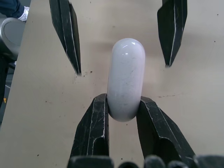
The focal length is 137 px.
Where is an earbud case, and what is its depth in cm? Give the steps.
Pixel: (126, 76)
Opposite edges: (119, 121), (131, 38)
Apparent size = sqrt((131 - 119)**2 + (121 - 38)**2) = 84 px
Real size ~ 5.0 cm
Distance from the camera = focal length * real size / apparent size = 137 * 5.0 / 84 = 8.2 cm
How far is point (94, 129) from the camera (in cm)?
6.2
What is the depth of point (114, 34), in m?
0.162
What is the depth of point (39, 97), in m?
0.139
